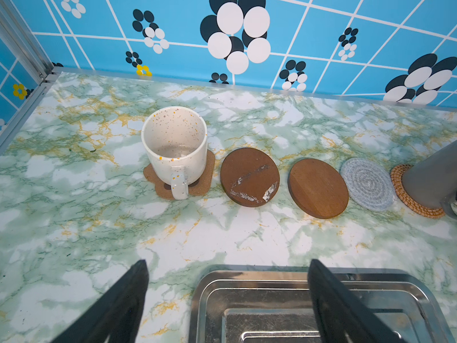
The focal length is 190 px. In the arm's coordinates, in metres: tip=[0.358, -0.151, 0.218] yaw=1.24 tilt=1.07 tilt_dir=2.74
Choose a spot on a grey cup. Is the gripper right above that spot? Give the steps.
Grey cup: at (439, 175)
Going straight down, the gripper lands at: (208, 288)
Gap right in the picture ~ 0.373 m
Gap up in the picture ~ 0.142 m
Picture right, in the arm's axes = (cos(yaw), sin(yaw)) = (cos(1.24), sin(1.24)) = (0.325, 0.946)
Picture up, in the arm's axes = (-sin(yaw), cos(yaw)) = (-0.946, 0.325)
Move = gap right * picture right + gap up * picture up = 0.373 * (0.325, 0.946) + 0.142 * (-0.946, 0.325) = (-0.013, 0.399) m
New position = tip + move = (0.358, -0.151) + (-0.013, 0.399) = (0.345, 0.248) m
Length of the move = sqrt((-0.013)**2 + 0.399**2) = 0.399 m
Lined up (within 0.02 m)? 0.399 >= 0.02, so no
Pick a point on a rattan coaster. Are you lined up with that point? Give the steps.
Rattan coaster: at (410, 202)
Going straight down, the gripper lands at: (208, 288)
Gap right in the picture ~ 0.372 m
Gap up in the picture ~ 0.126 m
Picture right, in the arm's axes = (cos(yaw), sin(yaw)) = (cos(1.24), sin(1.24)) = (0.325, 0.946)
Picture up, in the arm's axes = (-sin(yaw), cos(yaw)) = (-0.946, 0.325)
Move = gap right * picture right + gap up * picture up = 0.372 * (0.325, 0.946) + 0.126 * (-0.946, 0.325) = (0.002, 0.393) m
New position = tip + move = (0.358, -0.151) + (0.002, 0.393) = (0.360, 0.242) m
Length of the move = sqrt(0.002**2 + 0.393**2) = 0.393 m
Lined up (within 0.02 m)? 0.393 >= 0.02, so no
